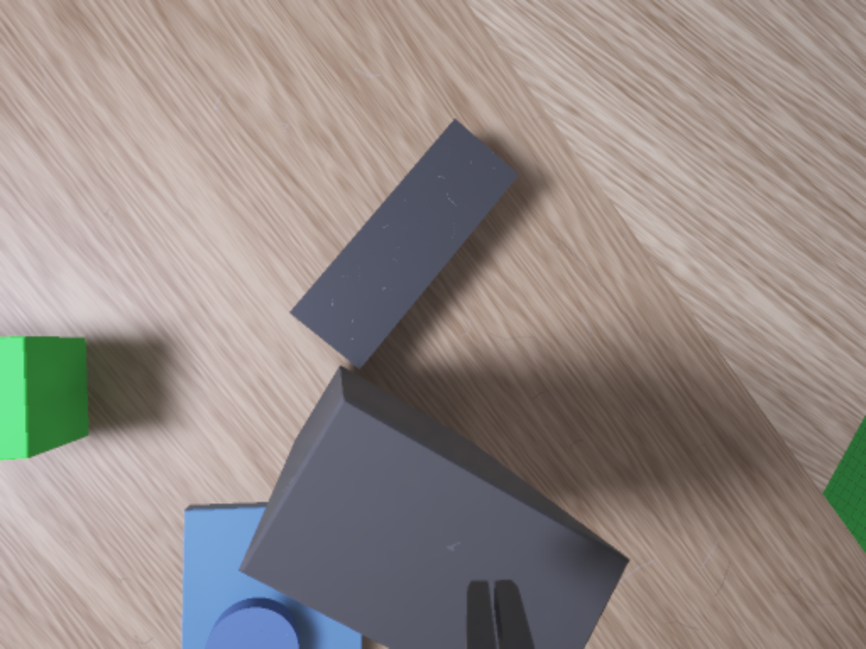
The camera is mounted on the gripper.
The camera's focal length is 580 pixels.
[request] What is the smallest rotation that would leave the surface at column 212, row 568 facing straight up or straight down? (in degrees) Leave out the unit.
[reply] 0
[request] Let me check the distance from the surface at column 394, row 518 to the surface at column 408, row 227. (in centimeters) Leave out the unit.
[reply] 14
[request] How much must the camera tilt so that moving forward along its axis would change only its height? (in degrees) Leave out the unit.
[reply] 9
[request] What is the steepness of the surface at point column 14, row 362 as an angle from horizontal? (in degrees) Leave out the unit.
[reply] 1
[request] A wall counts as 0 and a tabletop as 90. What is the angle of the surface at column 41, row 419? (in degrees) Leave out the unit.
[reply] 0
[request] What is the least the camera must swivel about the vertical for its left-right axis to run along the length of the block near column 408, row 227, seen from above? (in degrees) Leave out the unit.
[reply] 51
